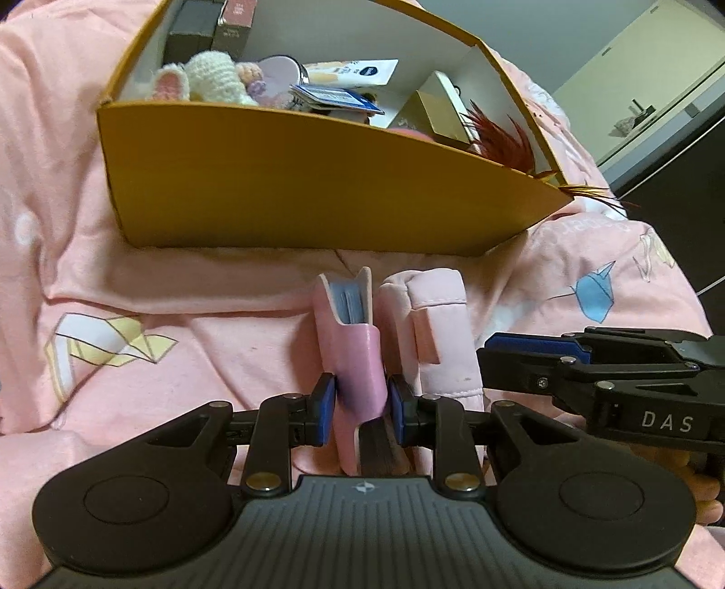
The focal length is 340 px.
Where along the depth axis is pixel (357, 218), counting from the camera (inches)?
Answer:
8.0 in
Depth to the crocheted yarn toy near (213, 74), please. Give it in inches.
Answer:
5.6 in
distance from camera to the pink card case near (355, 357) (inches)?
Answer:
5.4 in
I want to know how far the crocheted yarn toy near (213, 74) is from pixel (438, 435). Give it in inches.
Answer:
7.8 in
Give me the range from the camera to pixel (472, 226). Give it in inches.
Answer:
9.6 in
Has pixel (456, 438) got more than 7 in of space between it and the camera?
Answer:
no
